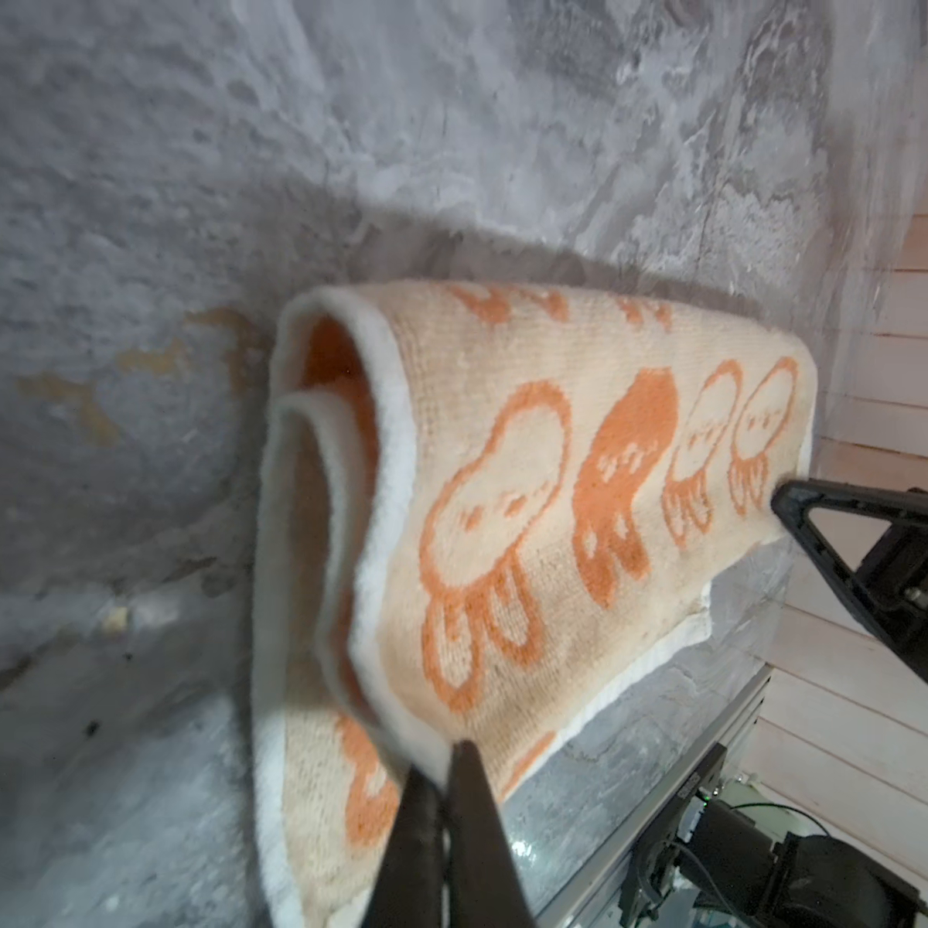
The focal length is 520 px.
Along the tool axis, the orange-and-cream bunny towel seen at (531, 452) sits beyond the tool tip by 4 centimetres.
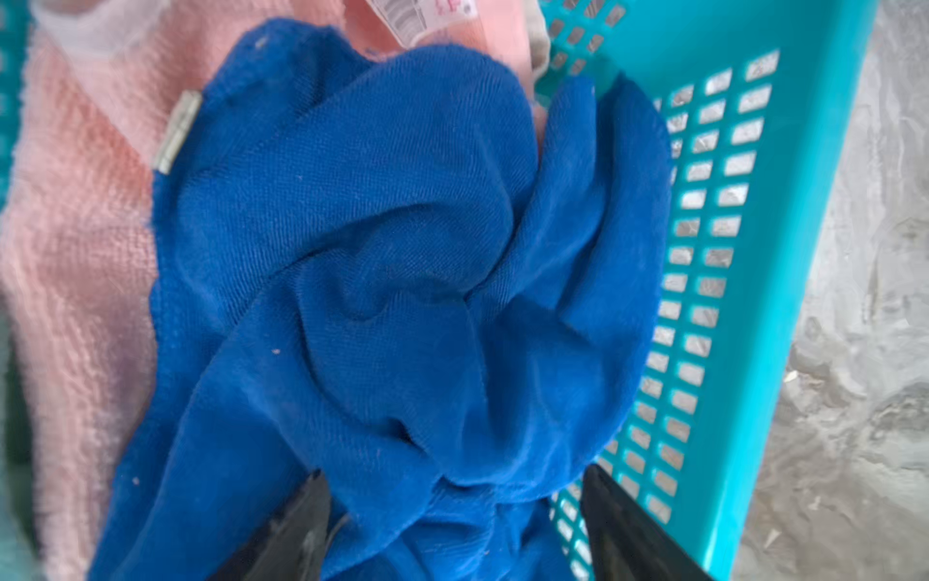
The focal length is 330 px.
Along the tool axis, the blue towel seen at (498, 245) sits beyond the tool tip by 4 centimetres.
